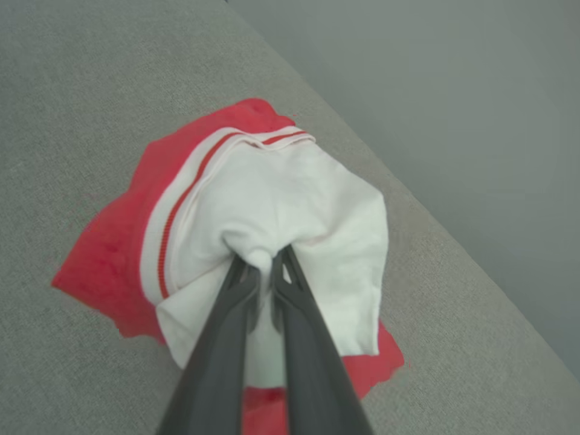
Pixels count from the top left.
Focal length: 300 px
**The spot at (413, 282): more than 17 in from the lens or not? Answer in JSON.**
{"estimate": false}

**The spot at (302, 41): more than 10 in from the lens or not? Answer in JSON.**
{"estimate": true}

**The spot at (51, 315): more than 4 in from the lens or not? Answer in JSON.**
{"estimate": true}

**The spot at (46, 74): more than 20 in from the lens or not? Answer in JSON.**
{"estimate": false}

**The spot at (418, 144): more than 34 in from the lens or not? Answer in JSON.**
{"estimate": false}

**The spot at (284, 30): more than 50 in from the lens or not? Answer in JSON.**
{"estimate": false}

